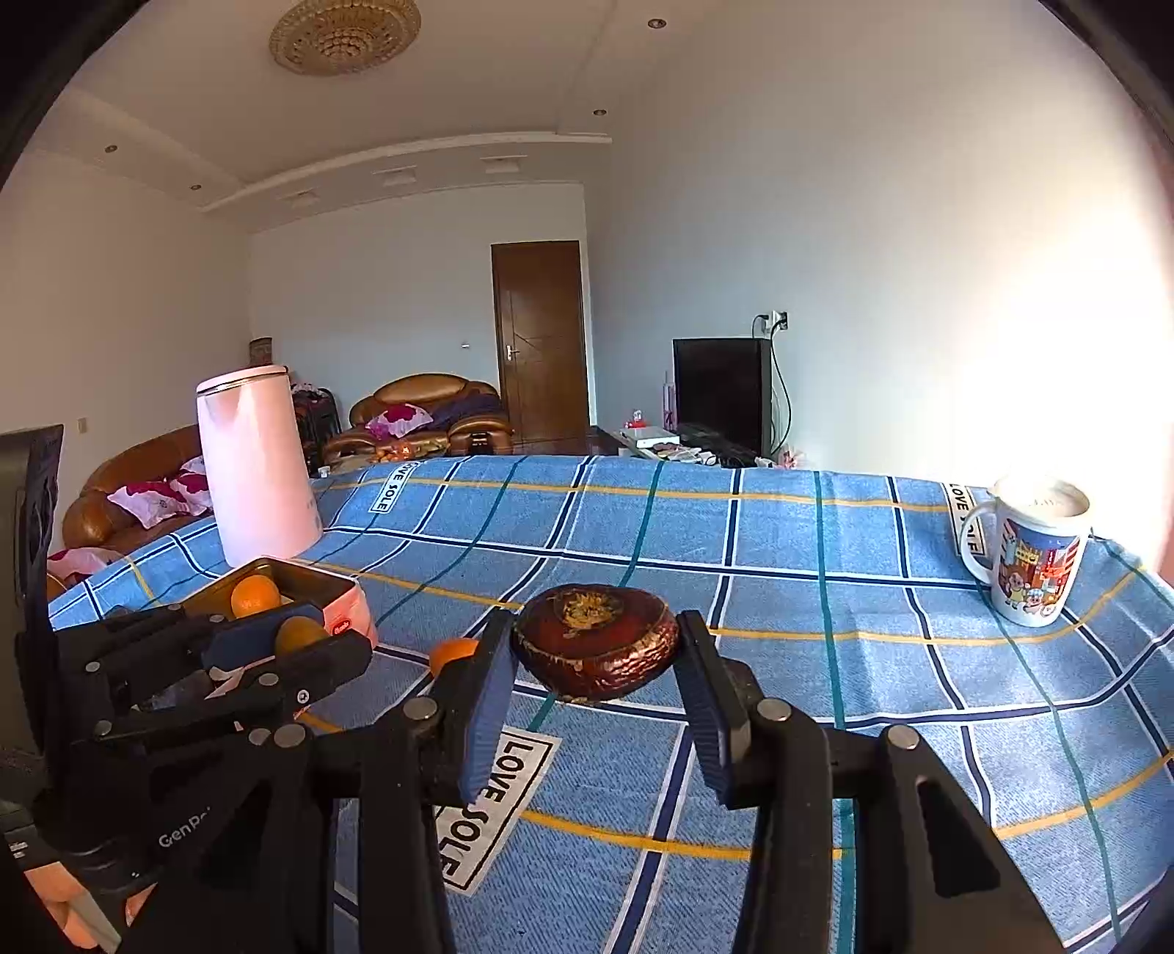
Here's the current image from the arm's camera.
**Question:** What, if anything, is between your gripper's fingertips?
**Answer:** A shiny, dark reddish-brown, rounded object with a rough tan patch on top is held between the fingertips.

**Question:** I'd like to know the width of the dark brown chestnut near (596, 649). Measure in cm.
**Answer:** About 4.1 cm.

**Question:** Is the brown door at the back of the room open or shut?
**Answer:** Shut

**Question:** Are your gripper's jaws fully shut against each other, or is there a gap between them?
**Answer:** Partly open, with a gap

